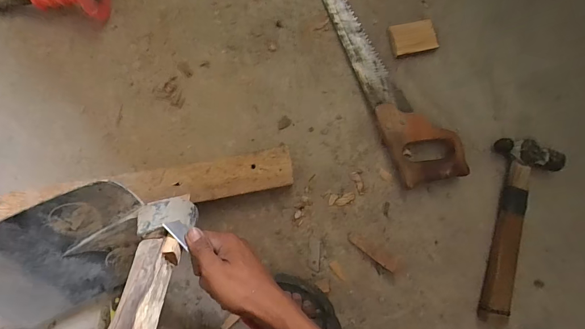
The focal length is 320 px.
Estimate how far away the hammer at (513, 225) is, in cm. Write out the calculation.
Opposite edges: (521, 138), (505, 322)
Actual size across the line of sight ~ 30.4 cm
Size in the image = sqrt((521 - 505)**2 + (322 - 138)**2) = 185 px
Depth = focal length * actual size / size in the image = 320 * 30.4 / 185 = 52.6 cm
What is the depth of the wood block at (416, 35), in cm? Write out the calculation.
Opposite edges: (390, 43), (436, 33)
Actual size across the line of sight ~ 7.7 cm
Size in the image = sqrt((436 - 390)**2 + (43 - 33)**2) = 47 px
Depth = focal length * actual size / size in the image = 320 * 7.7 / 47 = 52.4 cm
